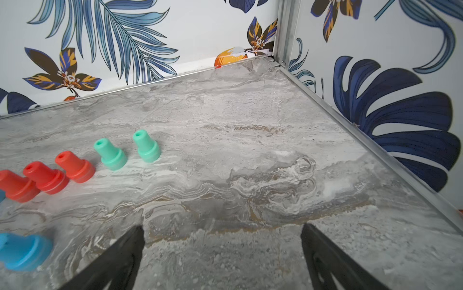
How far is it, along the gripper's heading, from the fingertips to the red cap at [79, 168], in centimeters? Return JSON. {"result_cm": 10.4}
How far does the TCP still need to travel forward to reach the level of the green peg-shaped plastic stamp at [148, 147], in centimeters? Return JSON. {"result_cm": 12.2}
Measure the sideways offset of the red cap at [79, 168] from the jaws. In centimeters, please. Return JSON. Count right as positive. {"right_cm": -18.3}
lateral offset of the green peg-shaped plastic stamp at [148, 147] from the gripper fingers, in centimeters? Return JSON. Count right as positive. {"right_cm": -10.0}
